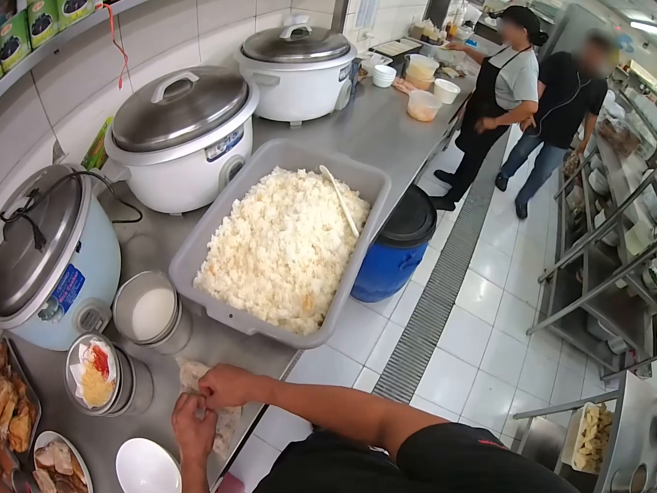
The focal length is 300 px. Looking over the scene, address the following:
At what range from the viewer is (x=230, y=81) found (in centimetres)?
70.1

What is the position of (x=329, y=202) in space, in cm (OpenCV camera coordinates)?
(0.3, -10.8, 73.8)

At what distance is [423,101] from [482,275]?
1251 mm

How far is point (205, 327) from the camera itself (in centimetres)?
72.7

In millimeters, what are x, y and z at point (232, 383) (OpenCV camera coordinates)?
(-163, 217, 435)

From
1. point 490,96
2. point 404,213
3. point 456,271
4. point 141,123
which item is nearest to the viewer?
point 141,123

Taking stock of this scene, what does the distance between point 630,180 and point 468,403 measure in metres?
2.283

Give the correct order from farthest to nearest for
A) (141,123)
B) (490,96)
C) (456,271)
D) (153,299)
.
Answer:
(456,271) > (490,96) > (141,123) > (153,299)

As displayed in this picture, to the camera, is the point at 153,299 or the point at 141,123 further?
the point at 141,123

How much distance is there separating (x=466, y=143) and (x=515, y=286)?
105.9 cm

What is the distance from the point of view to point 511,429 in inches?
50.13

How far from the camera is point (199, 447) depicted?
387 mm

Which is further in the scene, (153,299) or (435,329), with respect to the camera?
(435,329)

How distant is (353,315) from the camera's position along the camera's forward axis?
5.131ft

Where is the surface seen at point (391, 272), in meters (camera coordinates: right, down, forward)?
(0.275, 0.111, 1.288)

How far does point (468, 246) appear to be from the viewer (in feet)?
6.441

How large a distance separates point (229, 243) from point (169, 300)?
0.211 metres

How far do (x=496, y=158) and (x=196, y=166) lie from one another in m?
2.827

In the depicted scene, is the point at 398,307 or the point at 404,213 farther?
the point at 398,307

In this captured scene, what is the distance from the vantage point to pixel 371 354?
4.900 ft

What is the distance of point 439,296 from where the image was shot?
68.57 inches

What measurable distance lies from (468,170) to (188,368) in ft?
6.360

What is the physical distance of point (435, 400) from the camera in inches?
54.43
